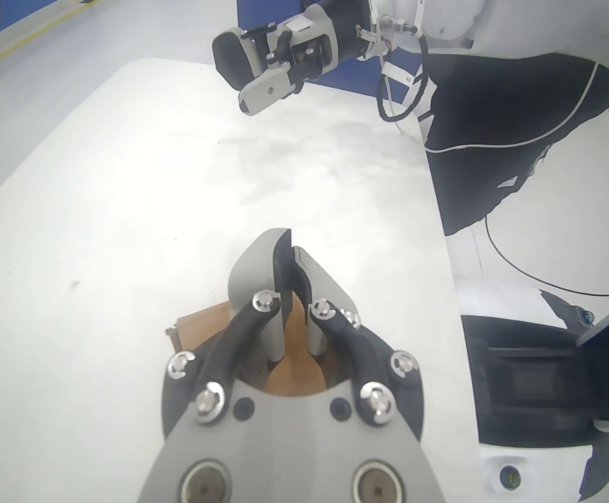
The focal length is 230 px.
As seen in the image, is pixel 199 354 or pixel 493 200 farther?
pixel 493 200

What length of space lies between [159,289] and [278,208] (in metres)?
0.163

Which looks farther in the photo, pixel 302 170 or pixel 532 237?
pixel 532 237

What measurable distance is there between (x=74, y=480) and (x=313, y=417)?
0.779 feet

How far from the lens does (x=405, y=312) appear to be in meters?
0.245

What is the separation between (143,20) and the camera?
6.736ft

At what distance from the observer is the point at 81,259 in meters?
0.230

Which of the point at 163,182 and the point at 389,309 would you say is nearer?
the point at 389,309

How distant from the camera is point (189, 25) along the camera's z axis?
2.060 meters

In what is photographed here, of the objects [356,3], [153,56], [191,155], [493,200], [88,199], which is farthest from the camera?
[153,56]

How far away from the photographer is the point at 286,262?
0.388ft

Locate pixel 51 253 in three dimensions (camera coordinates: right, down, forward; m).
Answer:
(-0.264, 0.002, 0.229)

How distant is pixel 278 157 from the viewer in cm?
33.6

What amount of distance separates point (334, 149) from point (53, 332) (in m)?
0.408

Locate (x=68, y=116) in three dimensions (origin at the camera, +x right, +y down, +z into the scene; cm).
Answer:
(-36.4, -21.7, 33.3)

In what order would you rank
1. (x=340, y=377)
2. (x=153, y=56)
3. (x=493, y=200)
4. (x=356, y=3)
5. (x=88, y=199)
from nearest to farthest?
(x=340, y=377) → (x=356, y=3) → (x=88, y=199) → (x=493, y=200) → (x=153, y=56)

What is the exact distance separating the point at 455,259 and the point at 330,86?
1.032 meters

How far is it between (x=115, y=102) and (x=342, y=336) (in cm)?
50.7

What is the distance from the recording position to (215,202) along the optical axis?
0.285 m

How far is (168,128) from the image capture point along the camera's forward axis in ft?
1.115

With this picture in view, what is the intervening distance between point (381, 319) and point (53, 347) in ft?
1.033

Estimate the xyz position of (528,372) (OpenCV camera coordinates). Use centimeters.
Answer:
(62.0, 32.0, 55.0)

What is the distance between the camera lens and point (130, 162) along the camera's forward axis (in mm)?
300
